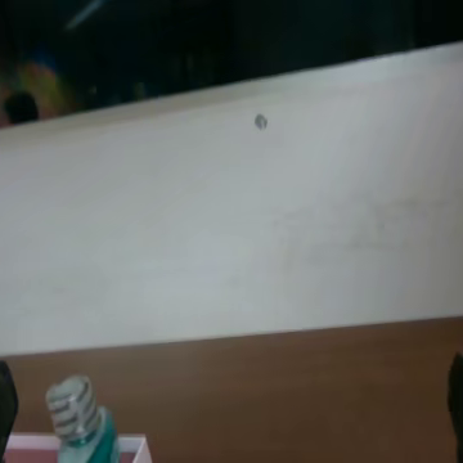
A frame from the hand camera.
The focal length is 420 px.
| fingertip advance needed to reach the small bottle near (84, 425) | 137mm |
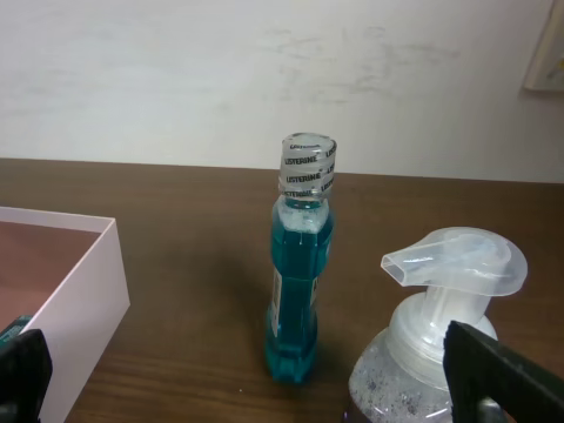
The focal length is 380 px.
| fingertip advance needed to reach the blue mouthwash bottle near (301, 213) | 125mm |
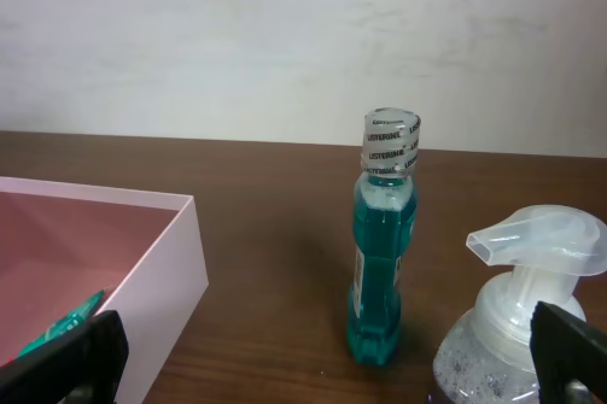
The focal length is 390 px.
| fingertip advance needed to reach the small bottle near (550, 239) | 47mm |
